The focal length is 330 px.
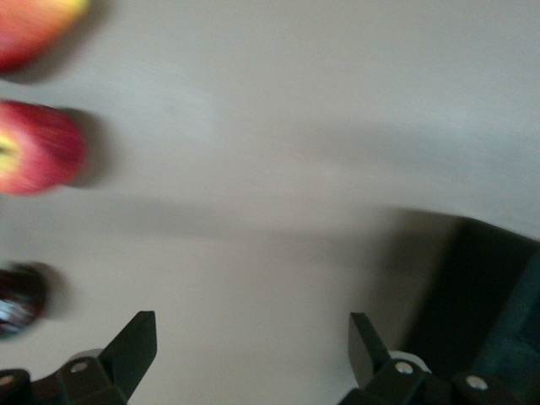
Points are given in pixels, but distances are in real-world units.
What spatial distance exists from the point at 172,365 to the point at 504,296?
30.4cm

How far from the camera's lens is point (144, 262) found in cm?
30.9

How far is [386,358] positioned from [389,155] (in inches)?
7.95

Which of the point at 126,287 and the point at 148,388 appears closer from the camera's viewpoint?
the point at 126,287

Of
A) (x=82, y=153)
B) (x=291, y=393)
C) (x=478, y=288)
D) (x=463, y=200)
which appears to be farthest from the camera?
(x=291, y=393)

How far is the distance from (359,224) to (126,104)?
0.228 metres

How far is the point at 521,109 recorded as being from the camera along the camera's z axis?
271 mm

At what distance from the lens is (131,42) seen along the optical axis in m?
0.262

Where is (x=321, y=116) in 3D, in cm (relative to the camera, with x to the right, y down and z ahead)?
(4.1, -7.6, 27.4)

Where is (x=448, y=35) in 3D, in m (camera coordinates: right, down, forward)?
(0.140, -0.136, 0.258)

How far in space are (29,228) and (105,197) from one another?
3.21 inches

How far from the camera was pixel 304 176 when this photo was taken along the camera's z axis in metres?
0.287

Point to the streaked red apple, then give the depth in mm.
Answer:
(38, 148), 227 mm

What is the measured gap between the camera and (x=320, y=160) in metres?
0.284

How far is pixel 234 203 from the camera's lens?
29.4 centimetres

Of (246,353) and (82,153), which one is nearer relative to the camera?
(82,153)

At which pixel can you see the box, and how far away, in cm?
(498, 313), 21.6 cm

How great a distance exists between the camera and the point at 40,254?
0.309 metres

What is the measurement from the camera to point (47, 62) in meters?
0.267
